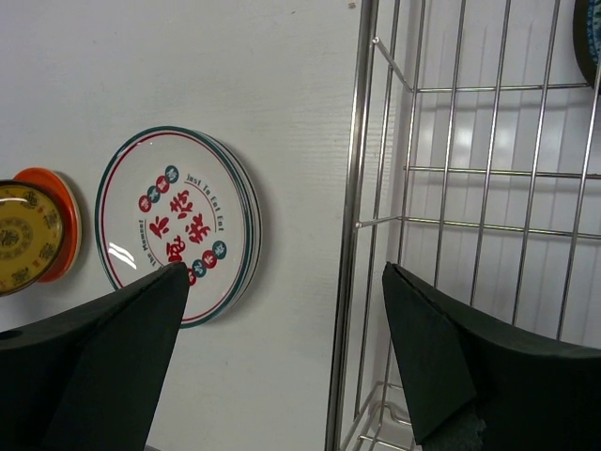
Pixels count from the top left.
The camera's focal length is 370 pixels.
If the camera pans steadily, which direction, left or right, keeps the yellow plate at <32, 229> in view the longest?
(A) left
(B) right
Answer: A
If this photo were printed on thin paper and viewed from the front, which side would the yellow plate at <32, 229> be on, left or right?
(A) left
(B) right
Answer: A
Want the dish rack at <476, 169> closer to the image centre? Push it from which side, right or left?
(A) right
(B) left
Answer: A
